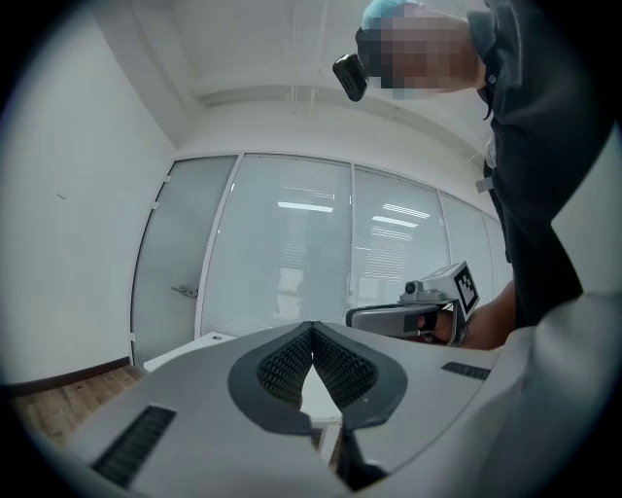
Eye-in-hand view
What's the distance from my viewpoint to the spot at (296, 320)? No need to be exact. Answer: Approximately 0.97 meters
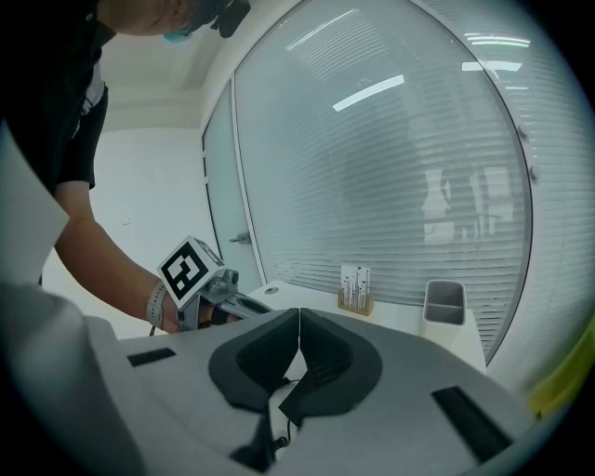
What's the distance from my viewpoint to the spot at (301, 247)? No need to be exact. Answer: Approximately 0.58 meters
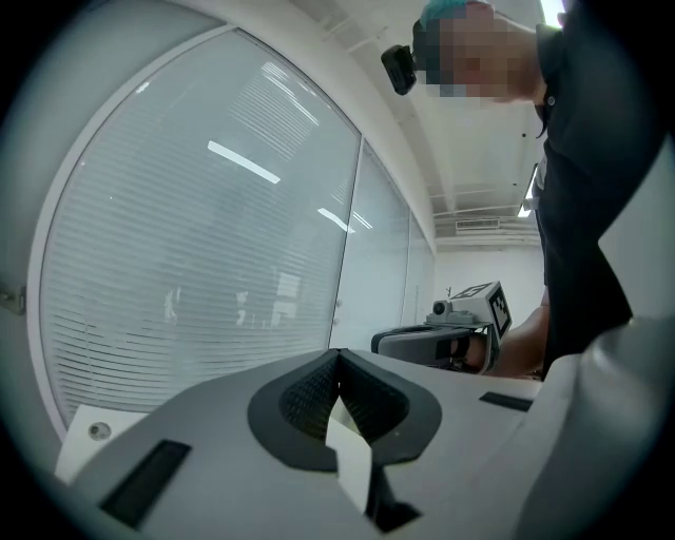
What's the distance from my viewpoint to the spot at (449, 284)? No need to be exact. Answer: Approximately 3.03 meters
